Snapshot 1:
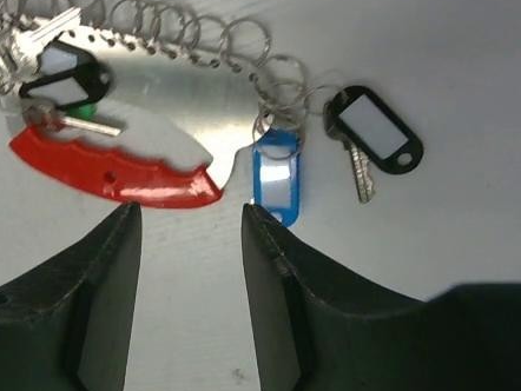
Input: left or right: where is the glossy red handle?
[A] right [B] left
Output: B
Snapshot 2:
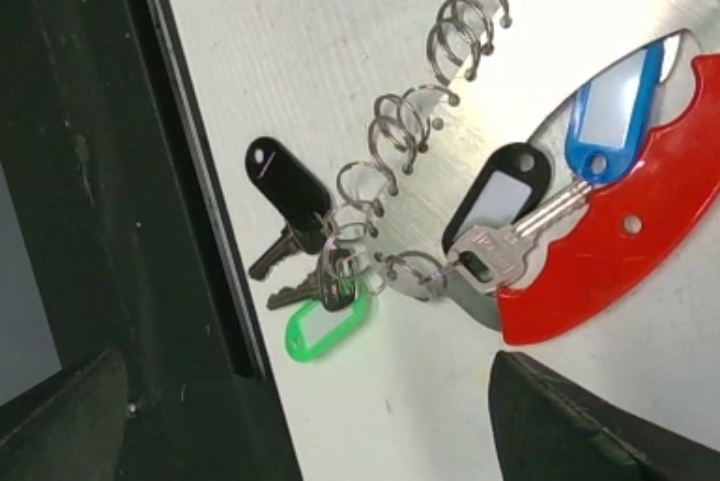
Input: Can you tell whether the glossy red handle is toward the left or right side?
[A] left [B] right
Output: B
